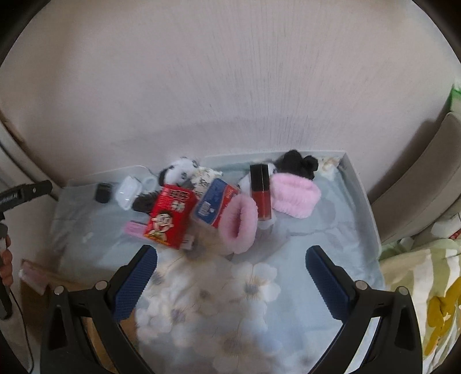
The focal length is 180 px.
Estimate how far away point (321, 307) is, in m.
0.183
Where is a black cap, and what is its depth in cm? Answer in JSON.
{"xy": [260, 170], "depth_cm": 25.8}
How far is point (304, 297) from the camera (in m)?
0.195
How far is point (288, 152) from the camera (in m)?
0.269
